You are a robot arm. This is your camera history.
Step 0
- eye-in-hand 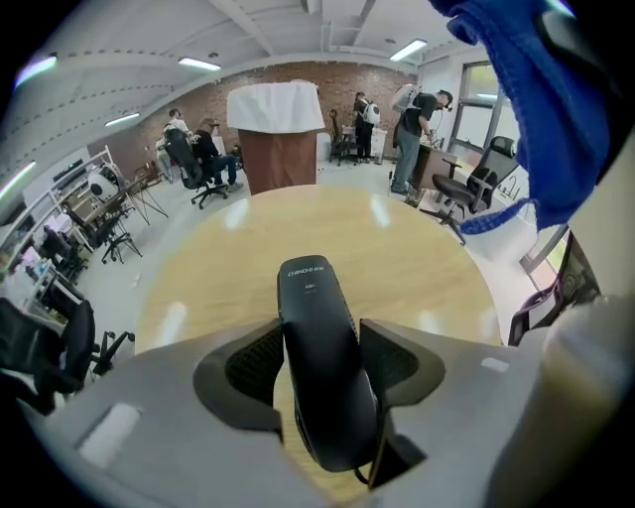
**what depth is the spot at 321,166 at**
2.78 meters

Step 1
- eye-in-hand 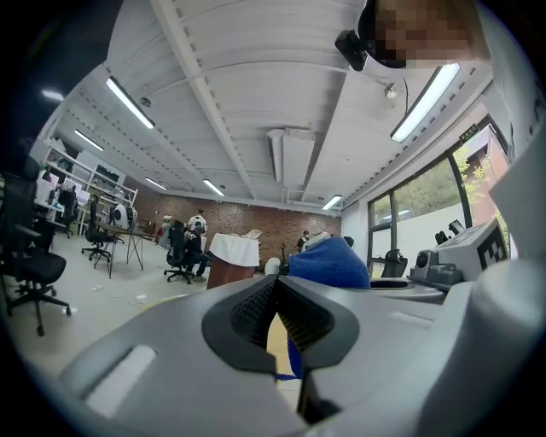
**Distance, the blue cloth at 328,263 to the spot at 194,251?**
2.72 meters

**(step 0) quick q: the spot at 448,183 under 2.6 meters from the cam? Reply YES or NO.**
YES

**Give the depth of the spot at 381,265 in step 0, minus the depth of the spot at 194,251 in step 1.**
-1.98 meters

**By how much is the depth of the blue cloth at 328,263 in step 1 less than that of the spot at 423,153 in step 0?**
1.41 meters

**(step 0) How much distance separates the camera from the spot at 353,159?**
3.05 meters

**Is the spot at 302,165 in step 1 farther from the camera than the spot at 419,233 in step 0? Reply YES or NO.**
YES

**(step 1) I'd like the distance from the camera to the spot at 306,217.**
4.65 meters

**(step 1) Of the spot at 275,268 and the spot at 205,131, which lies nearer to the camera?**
the spot at 205,131

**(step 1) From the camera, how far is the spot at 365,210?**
3.36 meters

